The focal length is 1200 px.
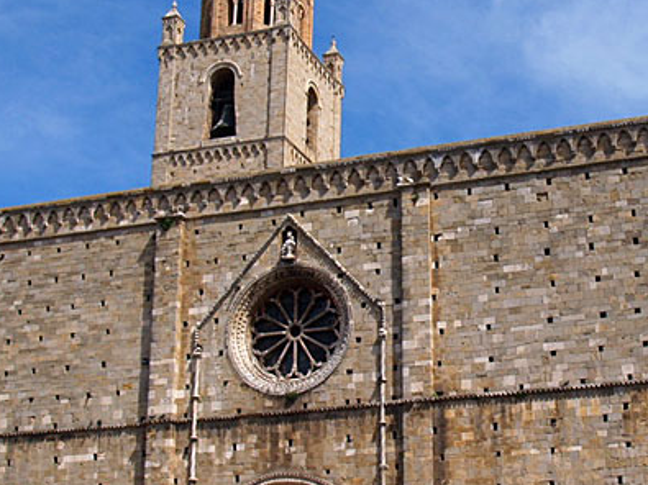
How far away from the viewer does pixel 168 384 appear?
882 inches

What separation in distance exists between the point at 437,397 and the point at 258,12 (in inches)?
543

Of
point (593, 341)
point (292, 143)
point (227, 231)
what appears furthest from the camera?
point (292, 143)

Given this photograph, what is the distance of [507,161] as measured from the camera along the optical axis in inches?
839

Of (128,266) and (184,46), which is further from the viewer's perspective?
(184,46)

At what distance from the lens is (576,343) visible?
19693mm

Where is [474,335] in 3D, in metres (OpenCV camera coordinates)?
(2.58, 1.58, 20.43)

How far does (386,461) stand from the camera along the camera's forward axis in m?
20.3

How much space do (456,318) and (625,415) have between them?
340 centimetres

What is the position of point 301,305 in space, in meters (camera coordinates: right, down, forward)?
(-0.41, 1.17, 22.39)

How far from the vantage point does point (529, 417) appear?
771 inches

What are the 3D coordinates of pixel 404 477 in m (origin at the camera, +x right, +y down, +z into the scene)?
(1.34, 3.93, 20.00)

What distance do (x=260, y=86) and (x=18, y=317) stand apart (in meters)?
8.75

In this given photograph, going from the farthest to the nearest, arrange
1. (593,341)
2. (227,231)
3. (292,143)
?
(292,143), (227,231), (593,341)

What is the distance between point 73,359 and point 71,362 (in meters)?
0.07

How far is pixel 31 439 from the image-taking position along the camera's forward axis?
23172mm

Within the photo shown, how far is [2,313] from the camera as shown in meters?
24.5

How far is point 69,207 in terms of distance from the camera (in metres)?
24.7

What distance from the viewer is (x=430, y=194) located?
71.1 feet

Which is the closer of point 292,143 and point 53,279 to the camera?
point 53,279

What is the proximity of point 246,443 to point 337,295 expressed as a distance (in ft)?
10.1

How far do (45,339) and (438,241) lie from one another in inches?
317

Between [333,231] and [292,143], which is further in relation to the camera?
[292,143]
